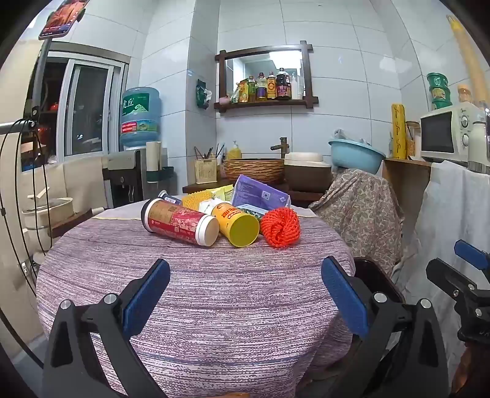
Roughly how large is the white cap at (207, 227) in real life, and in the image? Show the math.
True size ≈ 6.0 cm
Endpoints: (202, 245), (211, 216)
Apparent size = √((211 - 202)² + (245 - 216)²) = 30 px
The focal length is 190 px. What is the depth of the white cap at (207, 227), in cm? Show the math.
Depth = focal length · true size / apparent size = 190 · 6.0 / 30 = 38.0 cm
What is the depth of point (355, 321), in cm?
6.1
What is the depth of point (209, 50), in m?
1.125
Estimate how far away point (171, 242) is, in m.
0.394
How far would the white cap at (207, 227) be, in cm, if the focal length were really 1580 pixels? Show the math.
Depth = focal length · true size / apparent size = 1580 · 6.0 / 30 = 316.0 cm
